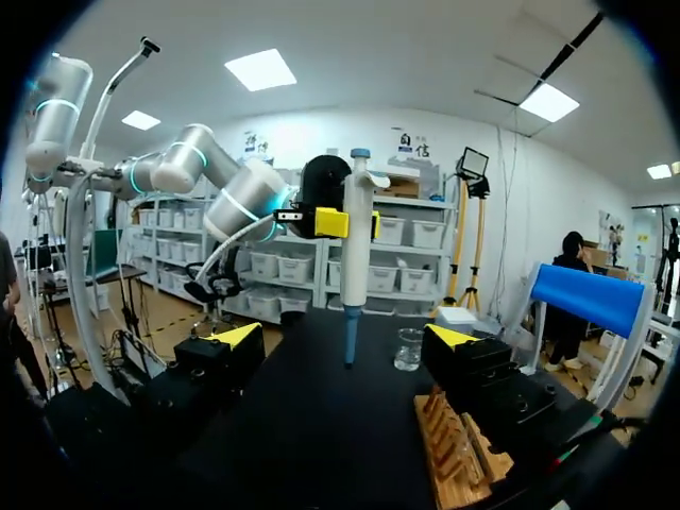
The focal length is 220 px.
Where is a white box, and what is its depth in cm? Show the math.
Location: (428, 233)
Edges: (426, 248), (429, 221)
Span in pixels = √((429 - 426)² + (248 - 221)²) = 27 px
Physical span ≈ 23.2 cm
Depth = focal length × physical span / span in pixels = 220 × 23.2 / 27 = 189.0 cm
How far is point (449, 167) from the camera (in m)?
2.26
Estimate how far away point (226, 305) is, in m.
2.19
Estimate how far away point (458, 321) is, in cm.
56.9
